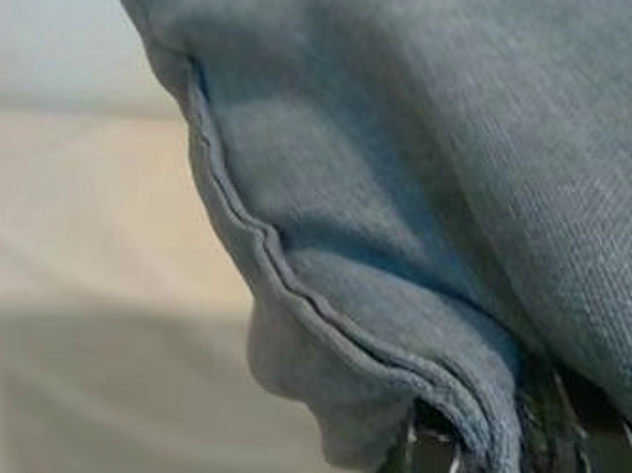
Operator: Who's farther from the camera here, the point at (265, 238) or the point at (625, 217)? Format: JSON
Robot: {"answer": "point at (265, 238)"}
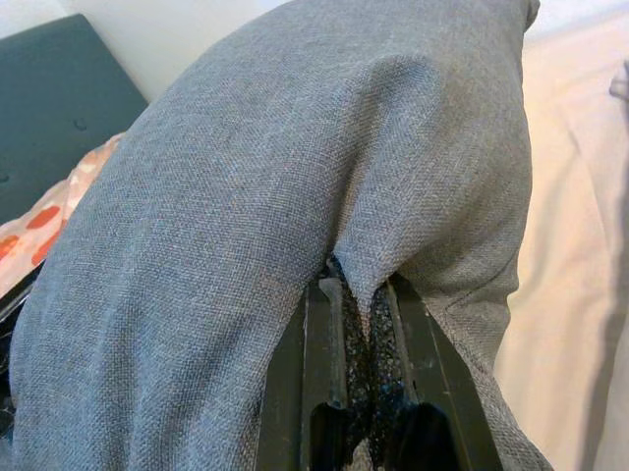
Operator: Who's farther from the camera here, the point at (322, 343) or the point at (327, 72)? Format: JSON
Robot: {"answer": "point at (327, 72)"}
